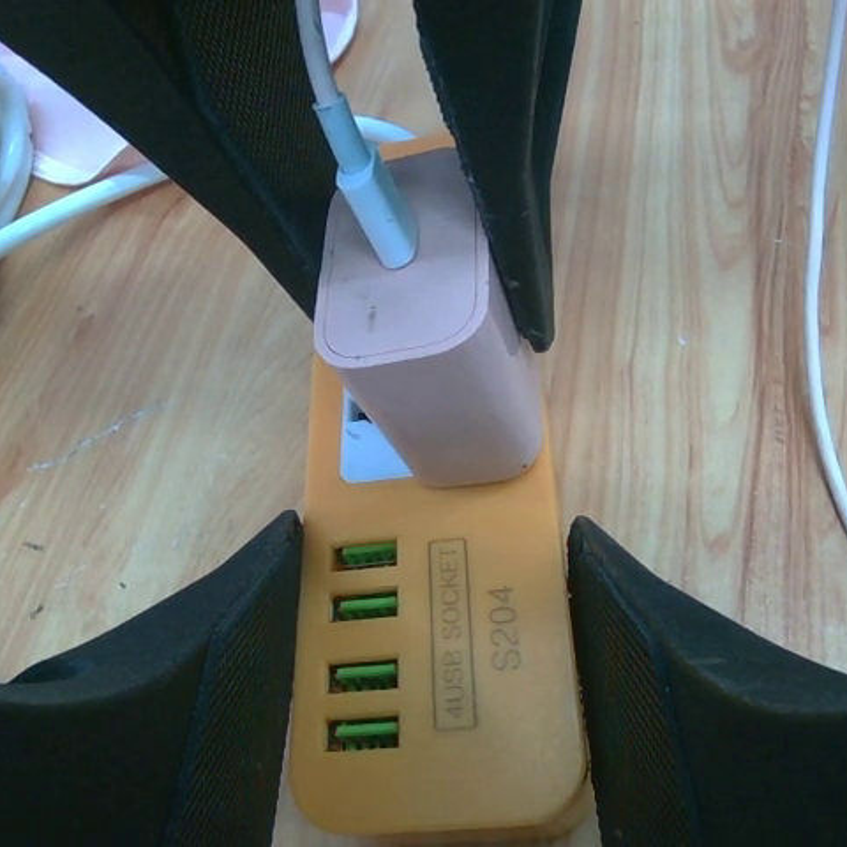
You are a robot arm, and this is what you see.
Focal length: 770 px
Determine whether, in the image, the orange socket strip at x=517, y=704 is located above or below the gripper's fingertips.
below
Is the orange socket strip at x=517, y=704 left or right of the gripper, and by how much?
right: 0.012 m
